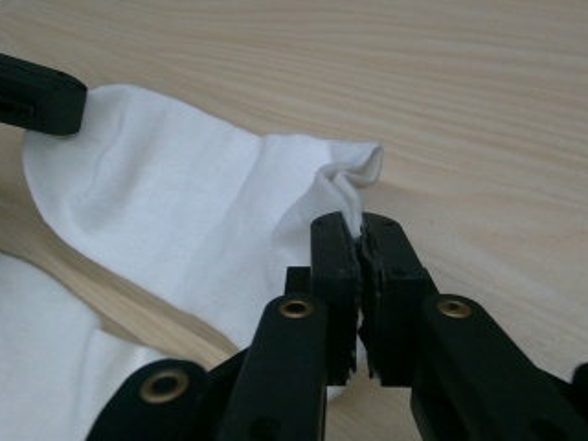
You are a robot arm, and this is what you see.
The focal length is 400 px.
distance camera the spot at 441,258 155 mm
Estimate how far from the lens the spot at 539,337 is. 131 mm
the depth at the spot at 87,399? 151 mm
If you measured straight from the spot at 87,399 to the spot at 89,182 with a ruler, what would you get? 93 mm
